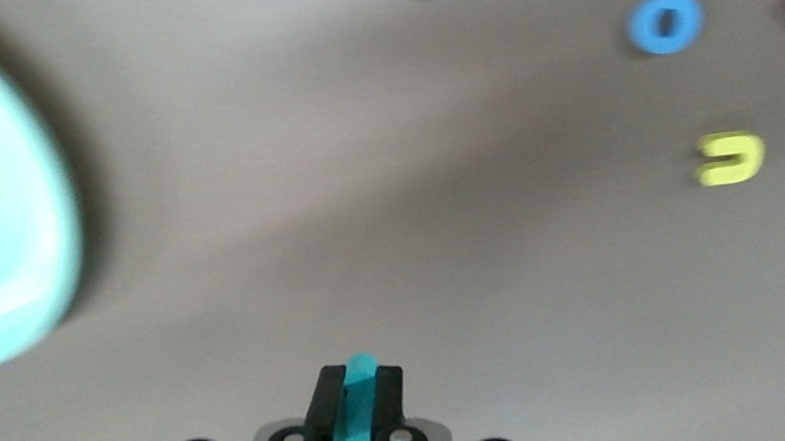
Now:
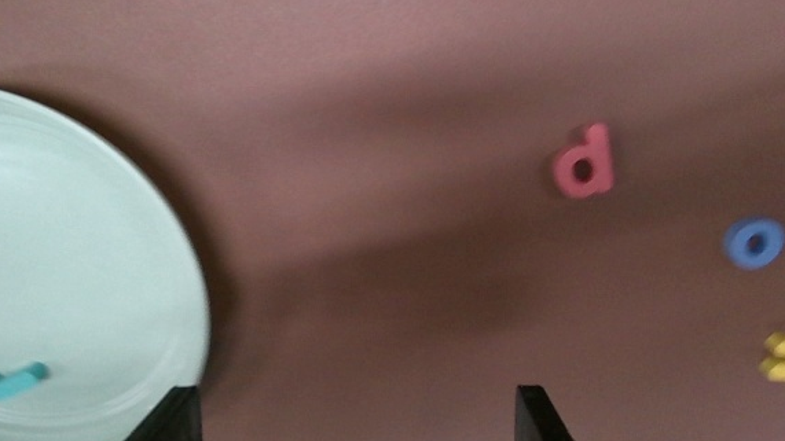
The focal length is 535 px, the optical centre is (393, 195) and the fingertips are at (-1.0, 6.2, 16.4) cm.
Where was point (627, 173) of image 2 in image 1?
out of view
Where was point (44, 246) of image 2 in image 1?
out of view
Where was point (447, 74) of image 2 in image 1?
out of view
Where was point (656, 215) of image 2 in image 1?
[543, 3]
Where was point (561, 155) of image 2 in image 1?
out of view
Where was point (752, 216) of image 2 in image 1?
out of view
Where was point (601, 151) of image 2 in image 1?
out of view
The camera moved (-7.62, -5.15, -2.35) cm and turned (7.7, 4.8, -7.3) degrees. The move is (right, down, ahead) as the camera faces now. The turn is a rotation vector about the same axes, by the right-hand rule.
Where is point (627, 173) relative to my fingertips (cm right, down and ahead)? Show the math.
Same point in image 1: out of view, so can't triangulate
Depth ≈ 25.0 cm
Right of the camera = (x − centre x) × depth / focal length = (627 − 393) × 25.0 / 535 = 10.9 cm
Down from the camera = (y − centre y) × depth / focal length = (173 − 195) × 25.0 / 535 = -1.0 cm
From the fingertips = (right, down, depth) − fingertips = (10.9, -1.0, 25.0) − (-1.0, 6.2, 16.4) = (11.9, -7.2, 8.6) cm
Is that point where the fingertips would close? no
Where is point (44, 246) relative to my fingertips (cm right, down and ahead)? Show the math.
Same point in image 1: out of view, so can't triangulate
Depth ≈ 25.0 cm
Right of the camera ≈ -16.5 cm
Down from the camera ≈ 2.4 cm
From the fingertips = (right, down, depth) − fingertips = (-16.5, 2.4, 25.0) − (-1.0, 6.2, 16.4) = (-15.5, -3.8, 8.6) cm
Is that point where the fingertips would close? no
